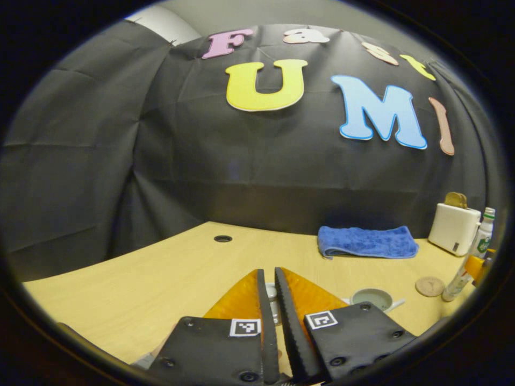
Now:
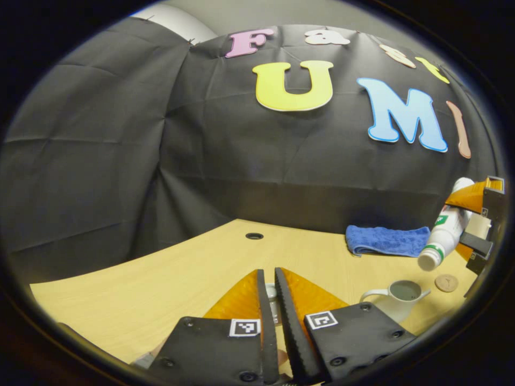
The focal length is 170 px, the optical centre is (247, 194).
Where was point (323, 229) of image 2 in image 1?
[295, 231]
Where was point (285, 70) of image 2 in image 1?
[258, 70]
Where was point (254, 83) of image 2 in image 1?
[225, 84]
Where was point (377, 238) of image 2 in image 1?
[350, 240]
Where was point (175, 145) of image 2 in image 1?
[148, 148]
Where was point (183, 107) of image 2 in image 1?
[156, 109]
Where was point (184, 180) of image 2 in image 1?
[157, 183]
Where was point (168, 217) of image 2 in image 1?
[142, 221]
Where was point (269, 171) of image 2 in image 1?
[238, 173]
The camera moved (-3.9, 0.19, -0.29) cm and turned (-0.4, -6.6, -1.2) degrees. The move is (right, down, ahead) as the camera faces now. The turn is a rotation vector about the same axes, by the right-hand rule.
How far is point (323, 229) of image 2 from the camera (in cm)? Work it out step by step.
Match in image 1: (295, 231)
Lens distortion: too large to triangulate
Estimated depth ≈ 55.6 cm
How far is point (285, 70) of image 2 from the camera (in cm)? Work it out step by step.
Match in image 1: (258, 70)
Lens distortion: too large to triangulate
Estimated depth ≈ 53.4 cm
